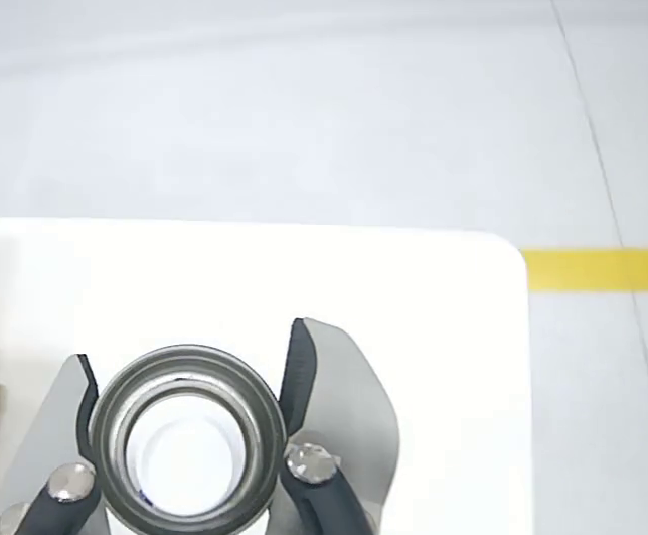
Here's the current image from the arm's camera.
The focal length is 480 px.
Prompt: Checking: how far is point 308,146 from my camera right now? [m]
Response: Maybe 1.185 m.

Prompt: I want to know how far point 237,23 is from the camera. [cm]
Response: About 136.3 cm.

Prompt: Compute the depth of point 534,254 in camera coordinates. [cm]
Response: It's roughly 106.3 cm from the lens.

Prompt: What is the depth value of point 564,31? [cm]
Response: Point 564,31 sits about 136.8 cm away.

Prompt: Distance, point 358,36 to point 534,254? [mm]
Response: roughly 695 mm

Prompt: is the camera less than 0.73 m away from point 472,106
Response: no

